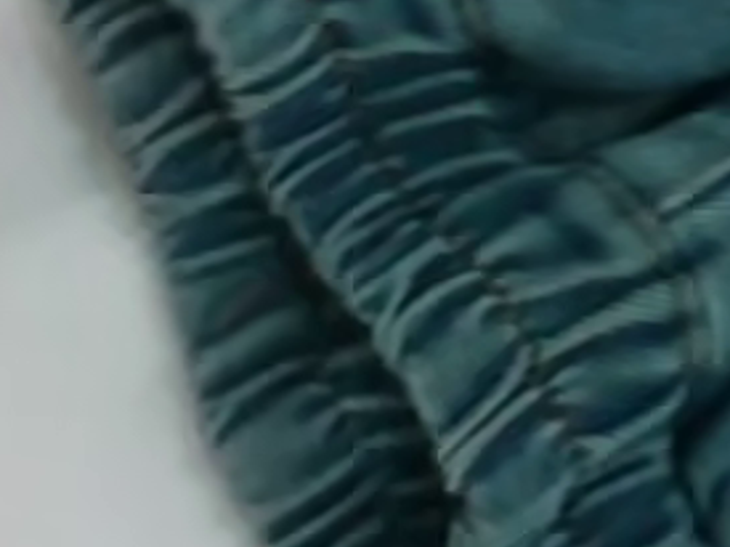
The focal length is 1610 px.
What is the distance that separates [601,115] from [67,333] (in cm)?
8.7

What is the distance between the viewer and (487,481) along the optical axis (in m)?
0.210

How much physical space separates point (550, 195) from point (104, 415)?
0.069 metres

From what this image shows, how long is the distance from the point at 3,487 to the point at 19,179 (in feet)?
0.144

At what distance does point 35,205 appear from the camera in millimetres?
232

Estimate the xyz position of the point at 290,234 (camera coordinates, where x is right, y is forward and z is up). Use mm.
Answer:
(-11, 230, 6)

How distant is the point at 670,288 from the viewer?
0.221 m

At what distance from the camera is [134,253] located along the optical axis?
234 mm

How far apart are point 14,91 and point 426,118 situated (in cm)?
5.9

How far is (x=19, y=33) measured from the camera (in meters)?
0.238

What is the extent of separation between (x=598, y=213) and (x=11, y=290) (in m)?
0.082

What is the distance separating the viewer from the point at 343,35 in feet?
0.760

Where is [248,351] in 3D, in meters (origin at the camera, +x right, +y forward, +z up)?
(-0.016, 0.227, -0.011)

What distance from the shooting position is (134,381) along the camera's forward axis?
0.229 m

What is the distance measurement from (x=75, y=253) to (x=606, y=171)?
0.251 feet

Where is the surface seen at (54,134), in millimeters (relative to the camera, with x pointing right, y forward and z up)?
(-45, 235, 20)

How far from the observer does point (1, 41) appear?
23.7cm

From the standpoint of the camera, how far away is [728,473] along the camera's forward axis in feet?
0.776
